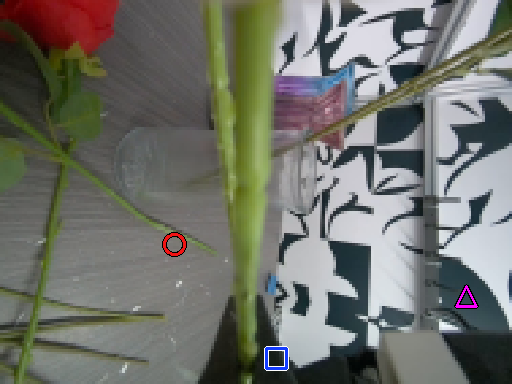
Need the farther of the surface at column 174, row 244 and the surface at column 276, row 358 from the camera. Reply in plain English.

Comparing the surface at column 174, row 244 with the surface at column 276, row 358, the object at greater depth is the surface at column 174, row 244.

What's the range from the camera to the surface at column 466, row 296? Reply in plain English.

The z-distance from the camera to the surface at column 466, row 296 is 0.657 meters.

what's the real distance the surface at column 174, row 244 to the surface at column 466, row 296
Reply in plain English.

The distance of the surface at column 174, row 244 from the surface at column 466, row 296 is about 0.806 meters.

